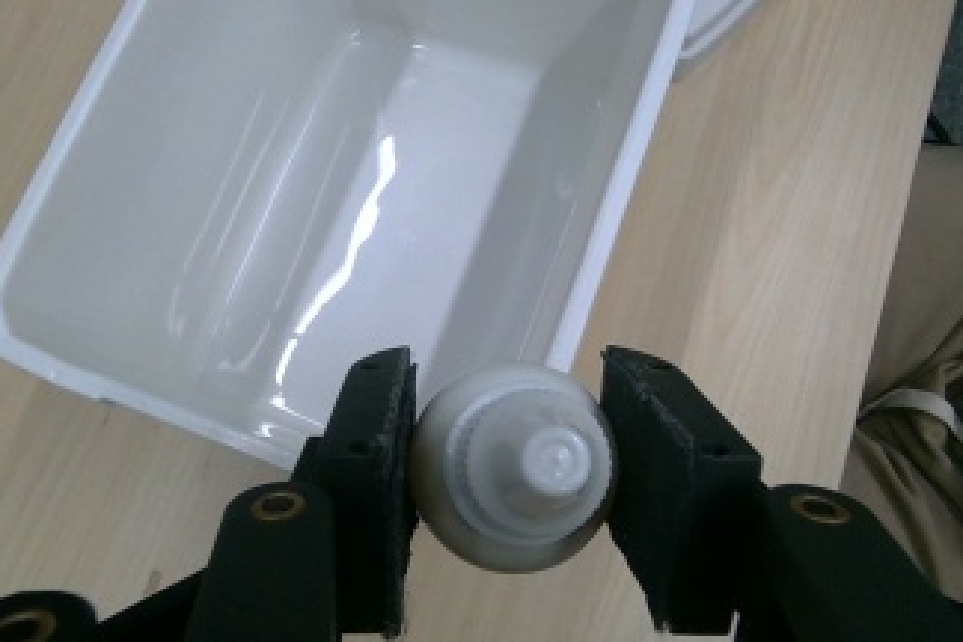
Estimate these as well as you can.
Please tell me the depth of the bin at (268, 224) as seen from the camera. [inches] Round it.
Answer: Roughly 13 in
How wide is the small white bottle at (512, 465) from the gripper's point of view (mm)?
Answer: Roughly 28 mm
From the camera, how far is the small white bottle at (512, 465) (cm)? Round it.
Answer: Roughly 8 cm
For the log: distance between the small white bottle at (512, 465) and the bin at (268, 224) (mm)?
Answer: Roughly 290 mm
